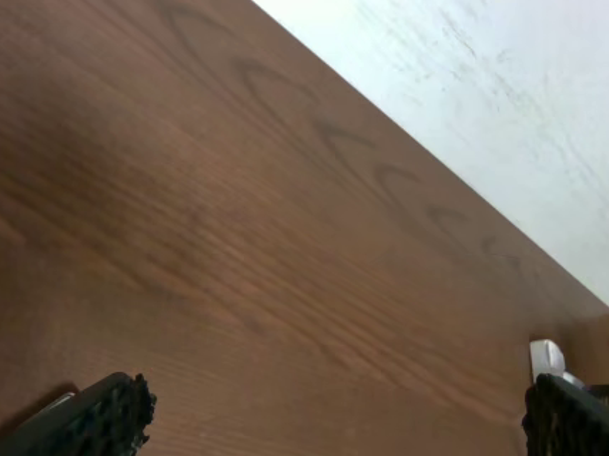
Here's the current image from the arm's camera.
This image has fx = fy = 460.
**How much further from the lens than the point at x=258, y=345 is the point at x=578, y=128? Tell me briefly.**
Close to 0.223 m.

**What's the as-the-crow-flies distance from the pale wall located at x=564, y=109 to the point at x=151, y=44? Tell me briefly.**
Around 0.494 m, point to point.

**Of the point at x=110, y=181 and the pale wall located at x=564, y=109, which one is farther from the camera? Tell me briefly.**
The pale wall located at x=564, y=109, it's more distant.

